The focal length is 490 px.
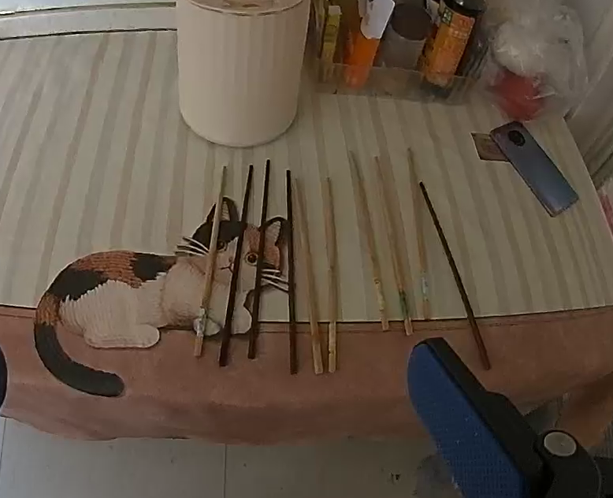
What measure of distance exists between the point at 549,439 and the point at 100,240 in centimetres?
52.5

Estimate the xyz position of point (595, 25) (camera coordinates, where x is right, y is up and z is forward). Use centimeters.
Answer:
(51.4, 34.7, 65.5)

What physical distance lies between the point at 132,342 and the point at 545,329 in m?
0.491

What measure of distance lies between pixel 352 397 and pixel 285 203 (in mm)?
242

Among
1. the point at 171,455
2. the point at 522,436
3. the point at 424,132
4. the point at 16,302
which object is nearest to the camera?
the point at 522,436

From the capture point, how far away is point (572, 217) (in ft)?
2.137

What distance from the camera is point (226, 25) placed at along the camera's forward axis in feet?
1.458

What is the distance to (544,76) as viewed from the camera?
2.002ft

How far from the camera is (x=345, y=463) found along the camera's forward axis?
1.192 metres

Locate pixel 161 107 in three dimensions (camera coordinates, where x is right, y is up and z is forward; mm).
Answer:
(-197, 196, 630)

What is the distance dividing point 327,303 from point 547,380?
299mm

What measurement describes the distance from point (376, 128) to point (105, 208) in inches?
15.01

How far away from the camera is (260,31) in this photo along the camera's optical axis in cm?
45.6

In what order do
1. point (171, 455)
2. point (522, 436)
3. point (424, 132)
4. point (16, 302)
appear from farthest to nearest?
point (171, 455)
point (424, 132)
point (16, 302)
point (522, 436)

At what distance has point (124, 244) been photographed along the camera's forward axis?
0.526m

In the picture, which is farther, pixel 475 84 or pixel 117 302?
pixel 475 84

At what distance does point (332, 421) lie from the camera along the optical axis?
1.753 feet

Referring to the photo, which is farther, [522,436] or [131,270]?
[131,270]

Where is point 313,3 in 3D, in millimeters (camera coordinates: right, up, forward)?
(22, 333, 607)

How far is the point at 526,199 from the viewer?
651 millimetres

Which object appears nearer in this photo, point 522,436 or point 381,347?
point 522,436

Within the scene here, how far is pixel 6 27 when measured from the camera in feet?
2.111

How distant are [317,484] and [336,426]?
0.722m
